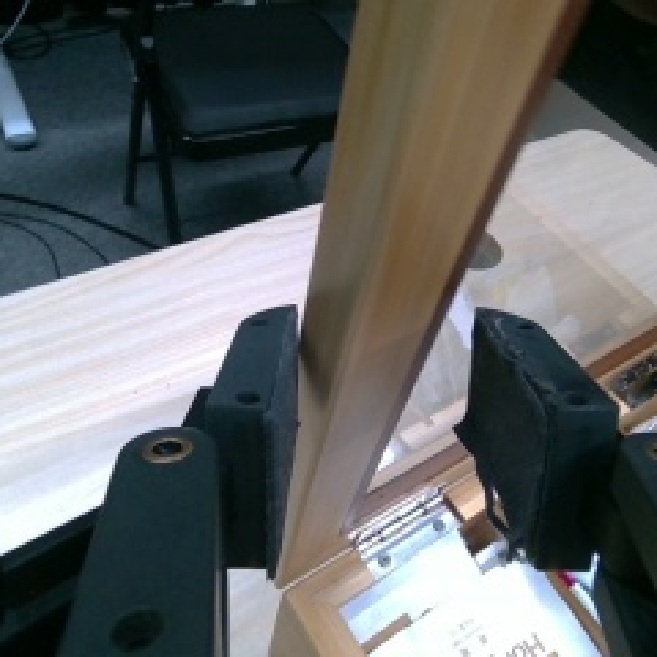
the small metal hinge at (x=406, y=529) span: 3.5 centimetres
breadth of the small metal hinge at (x=406, y=529): 1.5 centimetres
the lid at (x=450, y=99) / the small metal hinge at (x=406, y=529) distance: 16.6 centimetres
